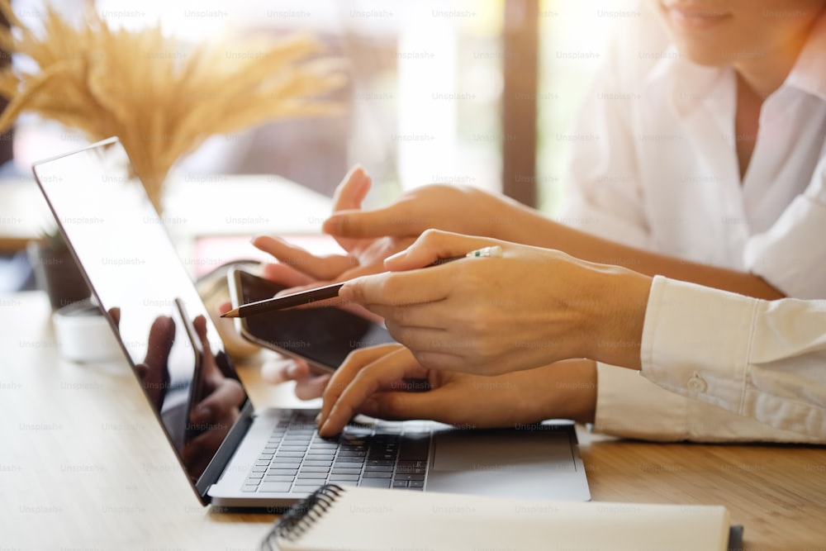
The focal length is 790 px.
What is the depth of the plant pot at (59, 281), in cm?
130.8
